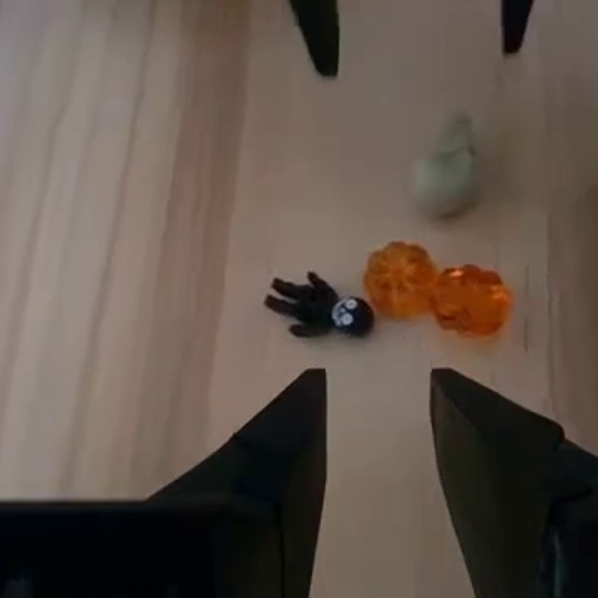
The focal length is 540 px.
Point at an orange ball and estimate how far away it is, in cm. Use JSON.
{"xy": [474, 298], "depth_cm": 15.6}
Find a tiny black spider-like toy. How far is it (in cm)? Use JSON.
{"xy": [326, 313], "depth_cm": 16.8}
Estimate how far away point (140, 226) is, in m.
0.208
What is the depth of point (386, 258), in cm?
17.0
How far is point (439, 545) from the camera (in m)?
0.149
